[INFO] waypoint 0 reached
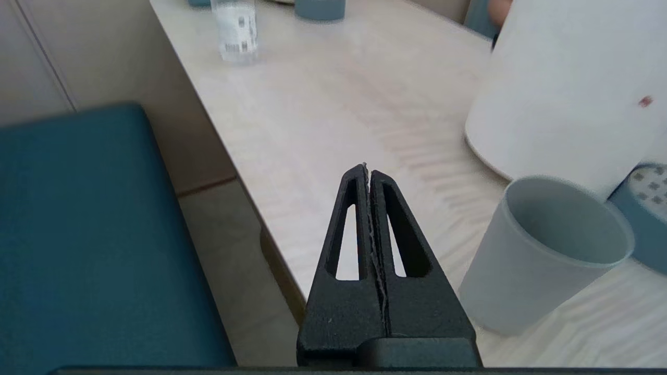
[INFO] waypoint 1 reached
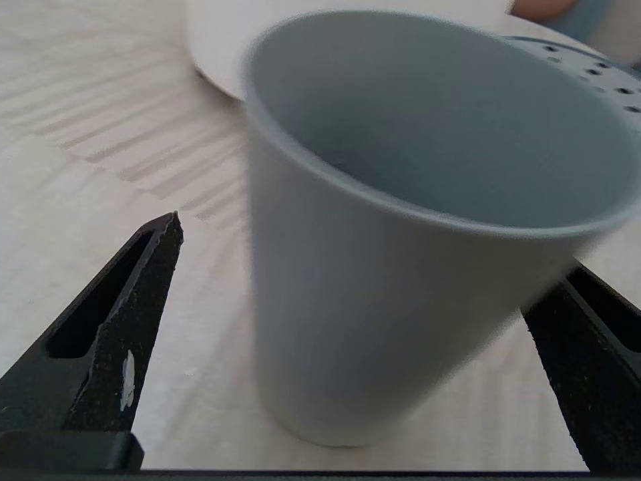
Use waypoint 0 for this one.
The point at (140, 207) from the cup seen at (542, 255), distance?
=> 78.1 cm
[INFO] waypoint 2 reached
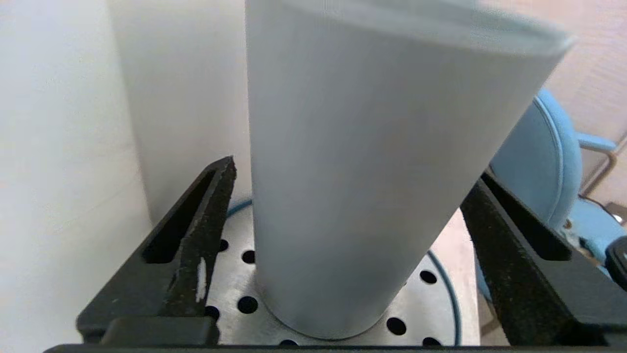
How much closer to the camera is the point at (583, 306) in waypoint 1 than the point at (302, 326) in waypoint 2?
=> 3.1 cm
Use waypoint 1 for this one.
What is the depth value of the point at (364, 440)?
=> 15.1 cm
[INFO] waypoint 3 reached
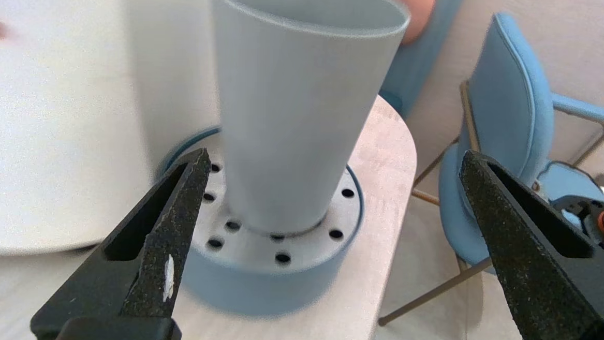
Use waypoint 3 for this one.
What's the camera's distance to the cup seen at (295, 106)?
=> 13.7 cm
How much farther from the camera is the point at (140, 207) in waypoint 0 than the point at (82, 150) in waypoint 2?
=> 66.2 cm
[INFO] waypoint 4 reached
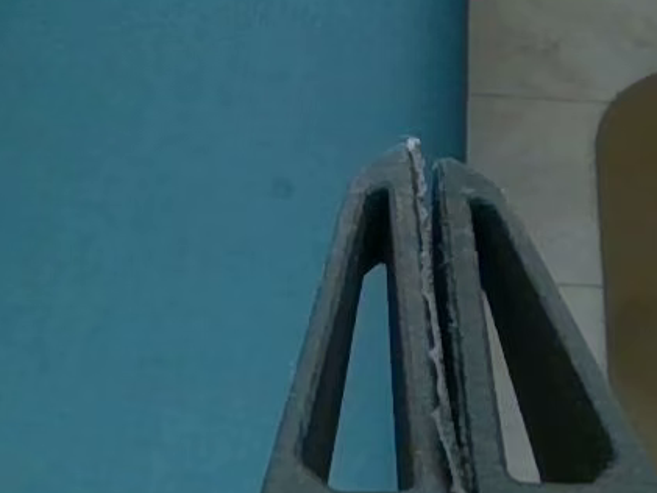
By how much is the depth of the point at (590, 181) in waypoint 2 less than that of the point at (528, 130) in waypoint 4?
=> 35.4 cm
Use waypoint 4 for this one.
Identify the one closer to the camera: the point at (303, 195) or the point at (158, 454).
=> the point at (158, 454)
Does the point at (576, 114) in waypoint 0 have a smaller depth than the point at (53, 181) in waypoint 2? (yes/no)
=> no
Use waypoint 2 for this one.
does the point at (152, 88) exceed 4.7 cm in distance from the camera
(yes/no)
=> yes
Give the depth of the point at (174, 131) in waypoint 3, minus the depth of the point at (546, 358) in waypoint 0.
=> -6.6 cm
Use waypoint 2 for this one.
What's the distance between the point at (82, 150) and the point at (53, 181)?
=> 1.3 cm
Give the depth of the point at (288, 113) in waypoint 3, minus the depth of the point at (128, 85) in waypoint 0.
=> -90.8 cm
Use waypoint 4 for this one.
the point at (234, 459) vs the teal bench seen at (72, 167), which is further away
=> the teal bench seen at (72, 167)
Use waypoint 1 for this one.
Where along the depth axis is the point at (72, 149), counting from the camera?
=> 24.7 cm
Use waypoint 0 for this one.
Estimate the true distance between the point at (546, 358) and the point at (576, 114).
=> 22.9 cm
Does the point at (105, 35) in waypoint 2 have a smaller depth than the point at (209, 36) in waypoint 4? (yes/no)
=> yes
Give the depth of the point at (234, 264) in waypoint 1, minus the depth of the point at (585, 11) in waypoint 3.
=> -68.2 cm
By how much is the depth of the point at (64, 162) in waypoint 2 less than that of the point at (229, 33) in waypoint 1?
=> 16.5 cm
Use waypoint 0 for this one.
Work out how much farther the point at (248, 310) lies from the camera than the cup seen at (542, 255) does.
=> 82.5 cm
